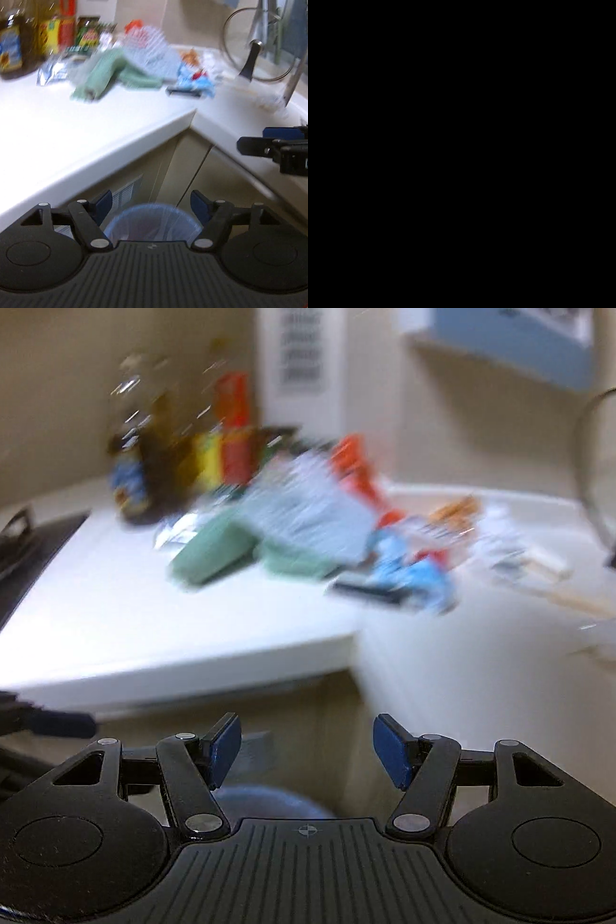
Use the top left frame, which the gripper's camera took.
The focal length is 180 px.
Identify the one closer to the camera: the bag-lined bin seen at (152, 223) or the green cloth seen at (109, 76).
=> The green cloth.
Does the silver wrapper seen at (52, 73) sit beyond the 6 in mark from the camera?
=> Yes.
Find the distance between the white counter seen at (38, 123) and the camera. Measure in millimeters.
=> About 200 mm.
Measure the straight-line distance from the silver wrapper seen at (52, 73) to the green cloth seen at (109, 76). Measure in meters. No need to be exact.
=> About 0.13 m.
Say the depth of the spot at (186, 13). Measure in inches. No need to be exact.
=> About 16 in.
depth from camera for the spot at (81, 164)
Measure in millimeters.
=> About 170 mm.
